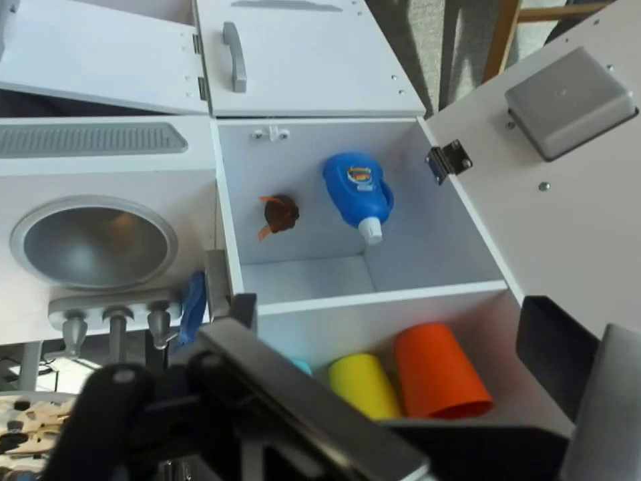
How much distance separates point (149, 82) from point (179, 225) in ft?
0.523

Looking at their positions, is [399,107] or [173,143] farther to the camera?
[399,107]

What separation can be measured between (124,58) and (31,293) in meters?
0.286

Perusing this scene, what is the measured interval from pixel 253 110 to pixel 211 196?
0.378ft

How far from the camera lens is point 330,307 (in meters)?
0.430

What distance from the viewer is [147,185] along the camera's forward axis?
1.544ft

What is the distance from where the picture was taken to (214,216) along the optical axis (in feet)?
1.725

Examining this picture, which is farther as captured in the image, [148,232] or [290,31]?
[290,31]

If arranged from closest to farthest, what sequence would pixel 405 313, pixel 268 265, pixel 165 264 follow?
1. pixel 405 313
2. pixel 165 264
3. pixel 268 265

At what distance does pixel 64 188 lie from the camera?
447 millimetres

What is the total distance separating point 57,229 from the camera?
1.612 ft

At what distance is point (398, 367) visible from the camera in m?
0.491

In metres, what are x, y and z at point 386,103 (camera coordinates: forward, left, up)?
(0.598, -0.079, 0.166)

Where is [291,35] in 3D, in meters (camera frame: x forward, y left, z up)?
(0.651, 0.039, 0.272)

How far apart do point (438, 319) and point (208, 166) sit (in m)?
0.270

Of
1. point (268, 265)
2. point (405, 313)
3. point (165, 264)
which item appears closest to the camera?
point (405, 313)

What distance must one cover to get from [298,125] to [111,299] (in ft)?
1.007

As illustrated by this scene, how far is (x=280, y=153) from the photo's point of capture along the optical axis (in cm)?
58.7

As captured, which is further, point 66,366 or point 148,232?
point 66,366

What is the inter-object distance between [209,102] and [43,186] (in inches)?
7.90

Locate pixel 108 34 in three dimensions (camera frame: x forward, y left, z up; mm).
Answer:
(543, 239, 232)

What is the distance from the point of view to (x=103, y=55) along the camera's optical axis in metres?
0.523

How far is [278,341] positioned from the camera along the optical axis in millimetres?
449
